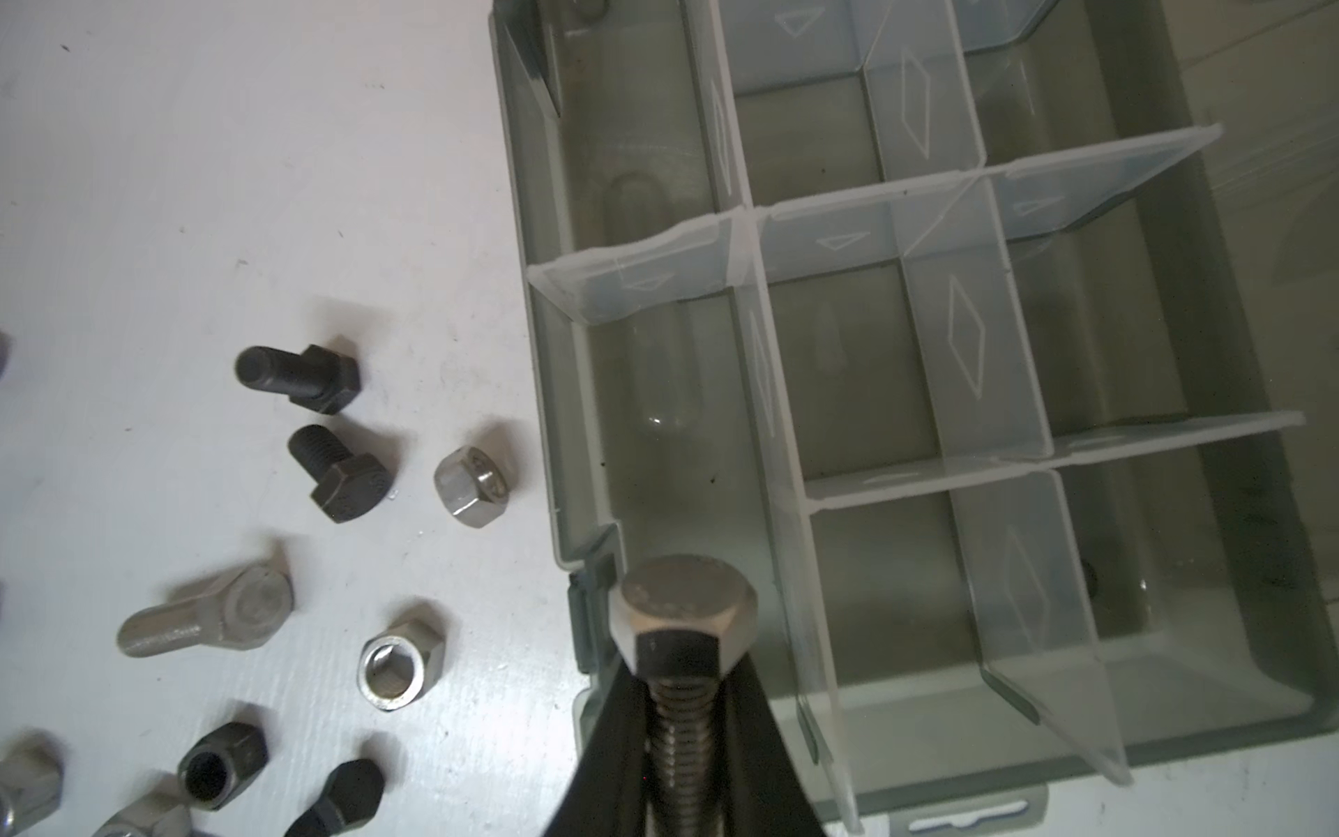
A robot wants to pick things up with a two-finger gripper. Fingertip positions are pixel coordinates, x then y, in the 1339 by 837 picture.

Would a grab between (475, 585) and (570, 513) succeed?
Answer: No

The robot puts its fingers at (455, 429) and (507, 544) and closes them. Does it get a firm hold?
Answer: Yes

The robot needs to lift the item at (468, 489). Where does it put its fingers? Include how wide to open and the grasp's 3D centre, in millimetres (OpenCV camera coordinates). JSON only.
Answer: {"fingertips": [[440, 513], [524, 458]], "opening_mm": 36, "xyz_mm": [-74, 27, 170]}

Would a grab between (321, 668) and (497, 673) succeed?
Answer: Yes

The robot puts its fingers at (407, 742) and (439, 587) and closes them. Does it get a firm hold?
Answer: Yes

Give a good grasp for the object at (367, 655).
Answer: [[376, 598], [442, 720]]

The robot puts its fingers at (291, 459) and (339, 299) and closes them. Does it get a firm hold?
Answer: Yes

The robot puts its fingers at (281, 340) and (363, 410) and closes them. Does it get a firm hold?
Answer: Yes

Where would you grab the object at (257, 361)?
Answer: [[311, 439], [337, 320]]

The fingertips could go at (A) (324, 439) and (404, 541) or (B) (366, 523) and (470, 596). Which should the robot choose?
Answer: A

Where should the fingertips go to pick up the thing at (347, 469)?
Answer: [[336, 453], [400, 517]]

